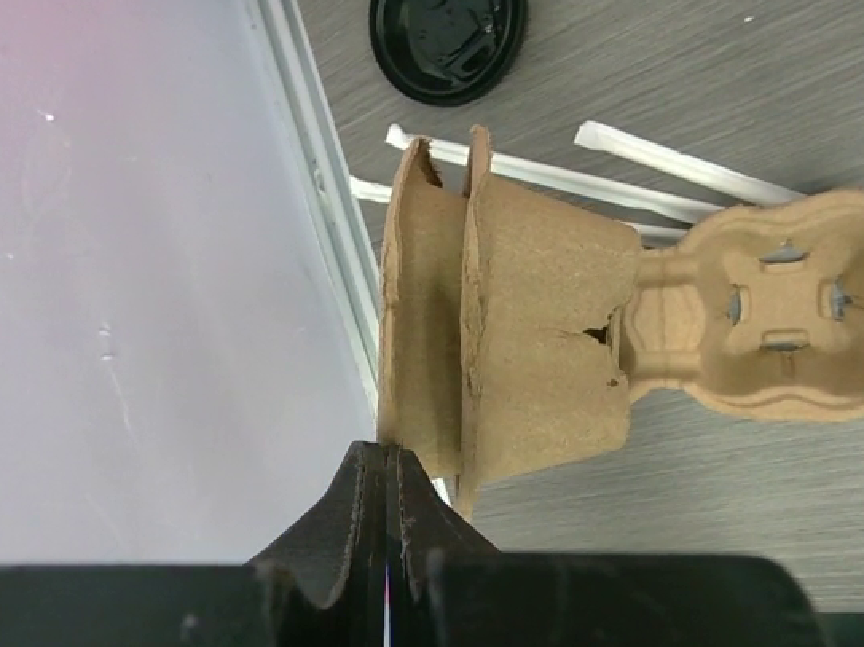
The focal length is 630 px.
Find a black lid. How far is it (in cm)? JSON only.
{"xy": [445, 47], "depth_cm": 36.1}
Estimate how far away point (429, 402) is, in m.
0.161
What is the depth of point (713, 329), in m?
0.310
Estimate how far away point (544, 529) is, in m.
0.418
